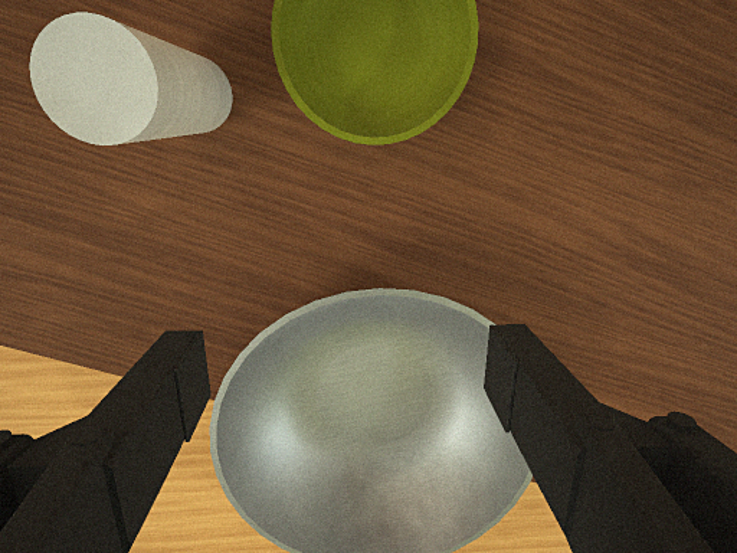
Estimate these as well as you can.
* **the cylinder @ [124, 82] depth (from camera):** 0.123 metres.
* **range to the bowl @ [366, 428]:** 0.262 metres.
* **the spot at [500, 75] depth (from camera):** 0.210 metres.
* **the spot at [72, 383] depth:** 0.251 metres.
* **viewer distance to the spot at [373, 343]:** 0.245 metres.
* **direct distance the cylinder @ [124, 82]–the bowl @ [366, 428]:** 0.203 metres.
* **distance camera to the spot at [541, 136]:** 0.219 metres.
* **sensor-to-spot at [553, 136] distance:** 0.219 metres.
